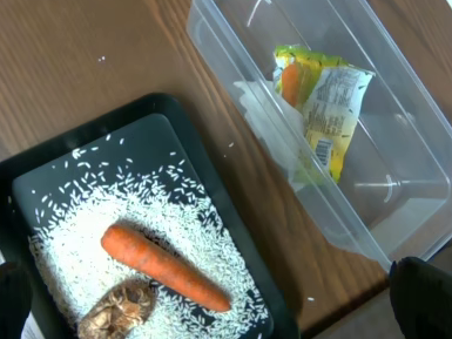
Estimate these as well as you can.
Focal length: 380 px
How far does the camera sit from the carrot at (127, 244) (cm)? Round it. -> 33cm
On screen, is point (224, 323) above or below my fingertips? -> below
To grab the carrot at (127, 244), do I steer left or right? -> left
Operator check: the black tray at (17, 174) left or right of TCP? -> left
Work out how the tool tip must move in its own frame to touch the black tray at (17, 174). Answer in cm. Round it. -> 17cm to the left / 10cm down / 22cm forward
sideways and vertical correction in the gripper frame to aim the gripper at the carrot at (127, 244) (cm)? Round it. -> 7cm to the left / 15cm down
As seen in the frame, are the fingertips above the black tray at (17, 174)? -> no
